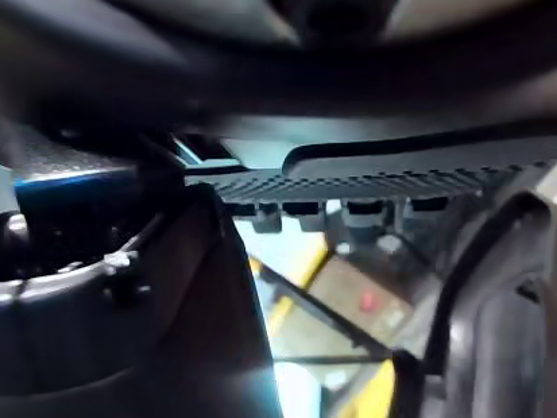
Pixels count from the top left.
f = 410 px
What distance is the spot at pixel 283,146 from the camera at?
I'd estimate 7 cm.
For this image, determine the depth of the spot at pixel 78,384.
Roughly 5 cm.
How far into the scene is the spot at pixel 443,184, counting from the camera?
8 cm.
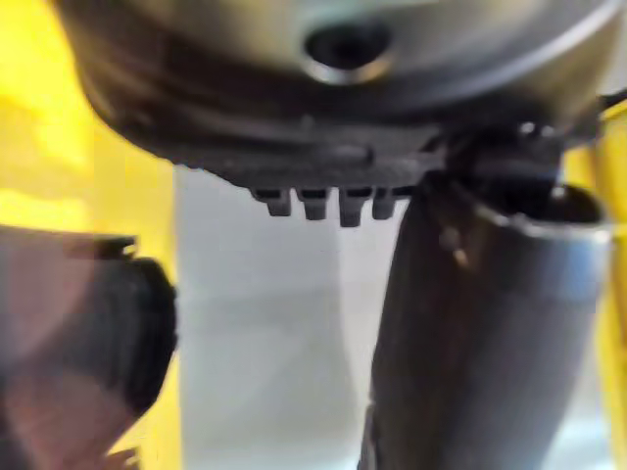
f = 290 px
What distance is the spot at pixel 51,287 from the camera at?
I'd estimate 15 cm.
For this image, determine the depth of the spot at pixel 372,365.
Roughly 8 cm.
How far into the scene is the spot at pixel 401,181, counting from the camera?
7 cm.
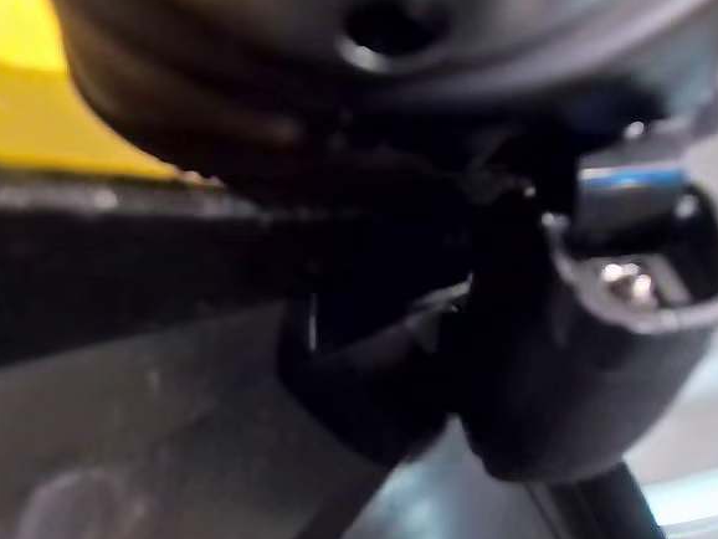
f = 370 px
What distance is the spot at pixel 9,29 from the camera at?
I'd estimate 7 cm.
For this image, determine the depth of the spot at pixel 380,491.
Roughly 7 cm.
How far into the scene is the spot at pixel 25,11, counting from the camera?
7 cm.
